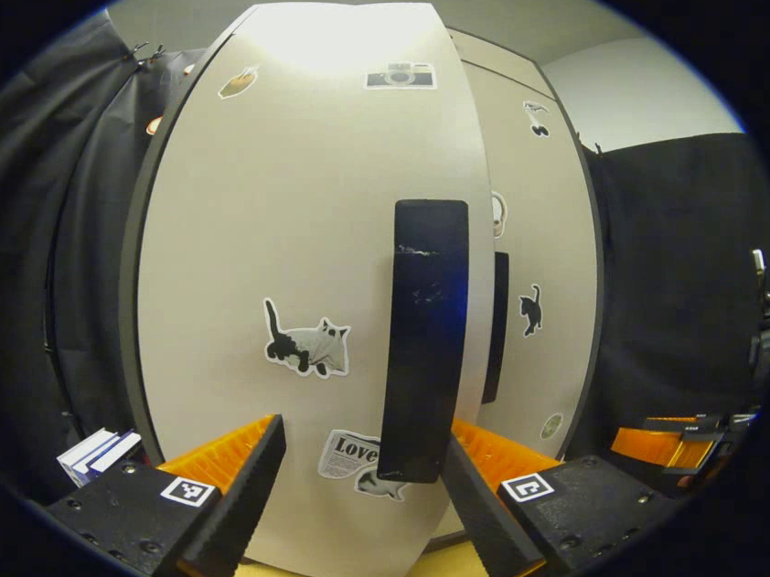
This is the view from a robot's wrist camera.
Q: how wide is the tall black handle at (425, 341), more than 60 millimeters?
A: No
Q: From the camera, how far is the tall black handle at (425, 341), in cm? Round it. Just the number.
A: 11
